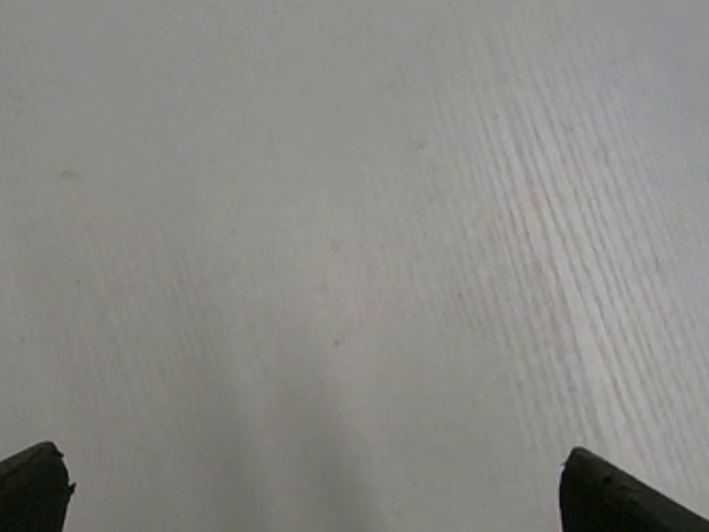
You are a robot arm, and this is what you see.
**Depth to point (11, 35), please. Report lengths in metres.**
0.380

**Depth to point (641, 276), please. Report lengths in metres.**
0.349

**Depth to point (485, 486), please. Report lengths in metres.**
0.342

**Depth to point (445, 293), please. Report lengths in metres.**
0.353

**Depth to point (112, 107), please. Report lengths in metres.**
0.373

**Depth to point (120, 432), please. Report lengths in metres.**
0.355

